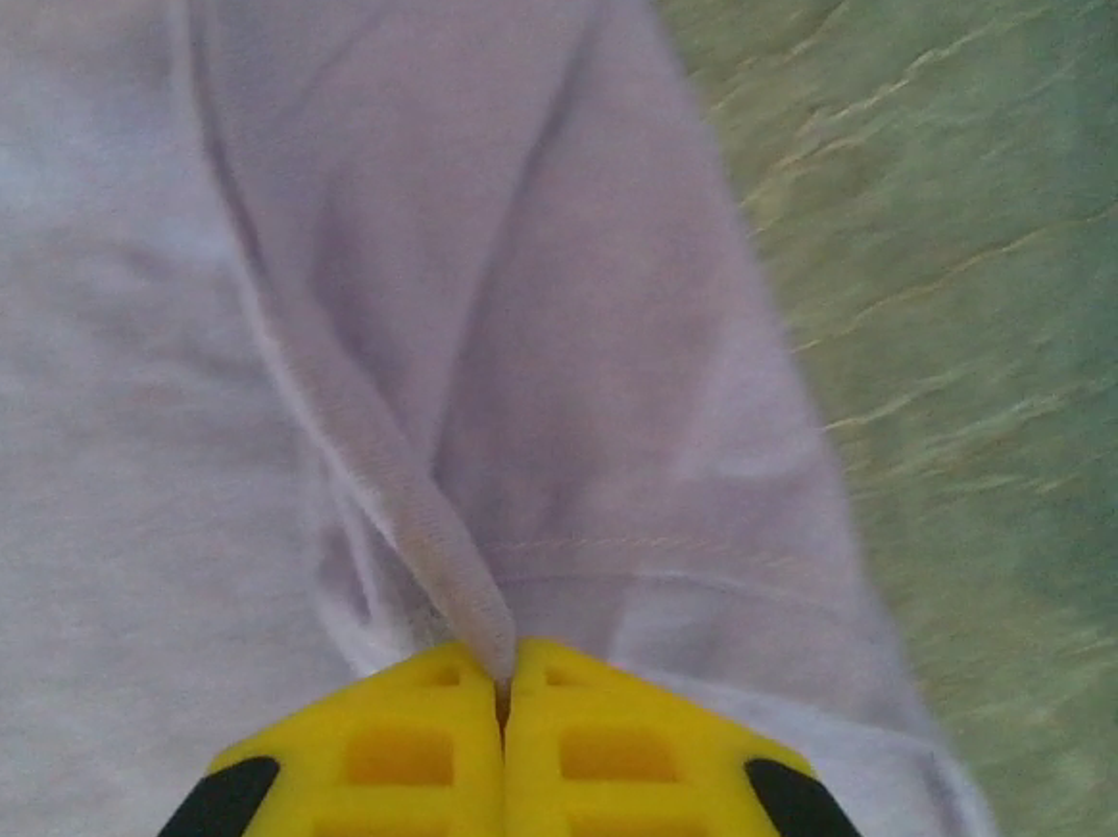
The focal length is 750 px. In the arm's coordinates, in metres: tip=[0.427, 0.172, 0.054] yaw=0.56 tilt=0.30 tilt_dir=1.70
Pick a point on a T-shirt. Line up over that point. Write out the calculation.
T-shirt: at (408, 498)
Going straight down, the gripper lands at: (487, 571)
Offset right in the picture ~ -0.012 m
Offset up in the picture ~ 0.016 m
Picture right, in the arm's axes = (cos(yaw), sin(yaw)) = (cos(0.56), sin(0.56)) = (0.847, 0.531)
Picture up, in the arm's axes = (-sin(yaw), cos(yaw)) = (-0.531, 0.847)
Move = offset right * picture right + offset up * picture up = -0.012 * (0.847, 0.531) + 0.016 * (-0.531, 0.847) = (-0.019, 0.007) m
New position = tip + move = (0.427, 0.172) + (-0.019, 0.007) = (0.408, 0.179) m
Length of the move = sqrt((-0.019)**2 + 0.007**2) = 0.02025 m
Lined up before moving (within 0.02 m)? 0.02025 >= 0.02, so no
